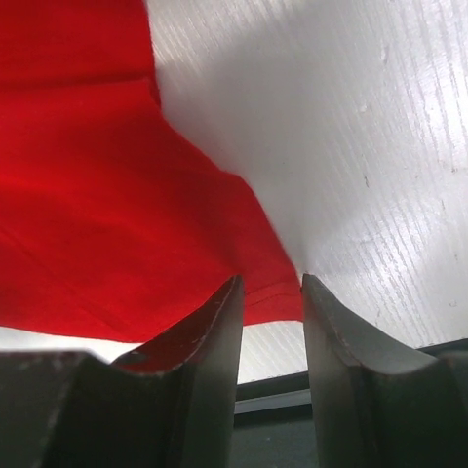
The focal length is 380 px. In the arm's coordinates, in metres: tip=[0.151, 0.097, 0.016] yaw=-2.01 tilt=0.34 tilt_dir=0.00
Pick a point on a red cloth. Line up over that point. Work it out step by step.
Red cloth: at (103, 228)
Going straight down, the gripper lands at: (274, 274)
Gap right in the picture ≈ -0.068 m
Gap up in the picture ≈ 0.019 m
Picture right, in the arm's axes = (cos(yaw), sin(yaw)) = (cos(-2.01), sin(-2.01)) = (-0.425, -0.905)
Picture up, in the arm's axes = (-sin(yaw), cos(yaw)) = (0.905, -0.425)
Move = gap right × picture right + gap up × picture up = -0.068 × (-0.425, -0.905) + 0.019 × (0.905, -0.425) = (0.046, 0.053) m
Target = tip + move = (0.151, 0.097) + (0.046, 0.053) = (0.197, 0.150) m
Distance to move = √(0.046² + 0.053²) = 0.070 m
Lined up to begin with (within 0.02 m)? 0.070 ≥ 0.02, so no
